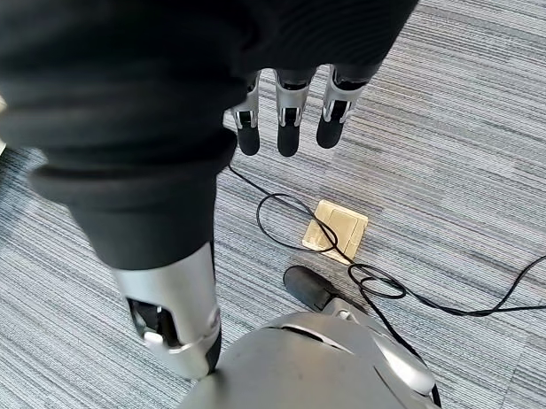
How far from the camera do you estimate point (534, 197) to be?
1.929ft

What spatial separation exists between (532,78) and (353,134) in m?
0.397

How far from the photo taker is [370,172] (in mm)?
627

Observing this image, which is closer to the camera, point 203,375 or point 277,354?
point 203,375

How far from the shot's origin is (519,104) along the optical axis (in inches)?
24.58

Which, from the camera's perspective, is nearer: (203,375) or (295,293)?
(203,375)

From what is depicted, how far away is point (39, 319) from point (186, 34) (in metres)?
0.843

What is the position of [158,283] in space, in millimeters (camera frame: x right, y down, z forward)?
(-27, 19, 64)

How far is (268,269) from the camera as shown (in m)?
0.606

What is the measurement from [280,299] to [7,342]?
66.4 cm

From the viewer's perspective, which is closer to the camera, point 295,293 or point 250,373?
point 250,373

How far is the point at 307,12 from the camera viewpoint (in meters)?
0.068

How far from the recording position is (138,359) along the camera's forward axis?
577mm

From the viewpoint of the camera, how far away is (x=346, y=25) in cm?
7.6

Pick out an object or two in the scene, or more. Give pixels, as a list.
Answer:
- floor socket plate (347,226)

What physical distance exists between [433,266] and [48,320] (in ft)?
2.835

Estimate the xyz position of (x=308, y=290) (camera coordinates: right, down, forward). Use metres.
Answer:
(0.072, 0.178, 0.569)

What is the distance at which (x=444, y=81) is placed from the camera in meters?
0.649
